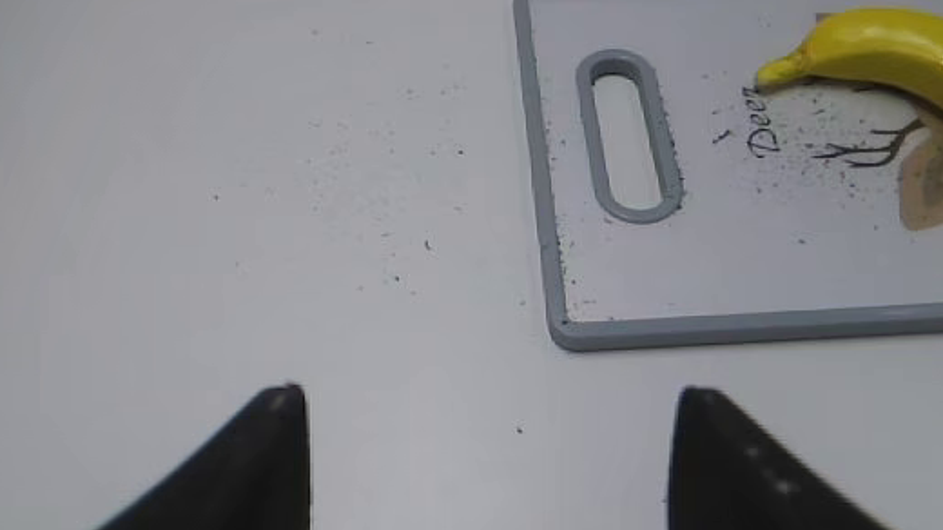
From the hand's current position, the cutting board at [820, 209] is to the right.
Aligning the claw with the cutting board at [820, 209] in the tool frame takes 6.0 inches right and 2.5 inches down.
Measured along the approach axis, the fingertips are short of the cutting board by 10.9 inches.
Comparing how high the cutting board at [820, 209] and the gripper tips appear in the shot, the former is higher.
